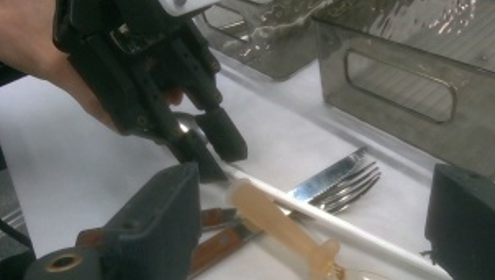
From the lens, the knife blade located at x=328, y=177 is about 23.3cm away.
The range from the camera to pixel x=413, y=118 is 22.8cm.
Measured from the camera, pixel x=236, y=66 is 38.7cm away.
